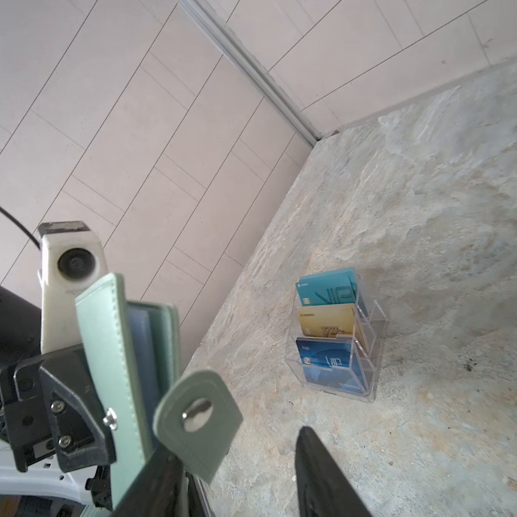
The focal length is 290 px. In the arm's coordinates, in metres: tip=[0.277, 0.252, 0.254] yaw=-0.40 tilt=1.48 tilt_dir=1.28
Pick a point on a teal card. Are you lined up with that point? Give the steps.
Teal card: pixel (325, 289)
Where the gripper would land if it went straight down: (230, 445)
Offset right in the image ≈ -0.018 m (measured in the arm's xy plane; from this camera angle, the point appears right of the landing spot)
Offset up in the image ≈ 0.244 m
Image right, in the arm's axes = (cos(yaw), sin(yaw)) = (cos(-0.40), sin(-0.40)) = (0.921, -0.389)
Image up, in the arm's axes = (-sin(yaw), cos(yaw)) = (0.389, 0.921)
Move = offset right × image right + offset up × image up = -0.018 × (0.921, -0.389) + 0.244 × (0.389, 0.921) = (0.078, 0.232) m
New position = tip + move = (0.277, 0.252) + (0.078, 0.232) = (0.355, 0.484) m
Distance to move = √(0.078² + 0.232²) = 0.245 m
Lined up (within 0.02 m)? 0.245 ≥ 0.02, so no
